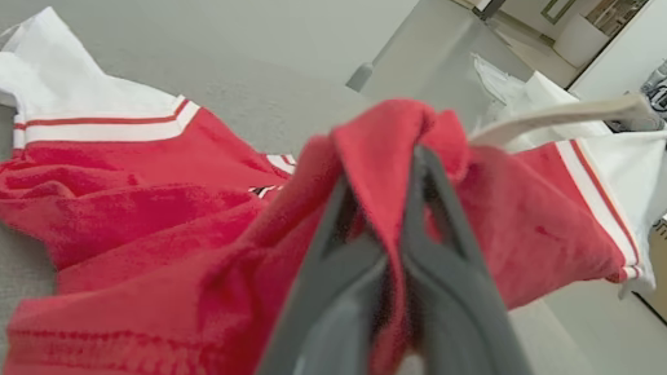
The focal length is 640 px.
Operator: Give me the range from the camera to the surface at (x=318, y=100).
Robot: 26.1 in
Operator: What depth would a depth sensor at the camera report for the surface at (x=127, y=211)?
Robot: 11.9 in
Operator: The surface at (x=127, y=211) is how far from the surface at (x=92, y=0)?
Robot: 26.2 in
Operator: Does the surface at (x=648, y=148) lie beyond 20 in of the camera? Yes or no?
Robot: No
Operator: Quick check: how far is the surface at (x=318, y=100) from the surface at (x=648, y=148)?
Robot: 15.1 in
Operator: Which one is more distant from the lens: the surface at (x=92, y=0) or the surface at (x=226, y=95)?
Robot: The surface at (x=92, y=0)
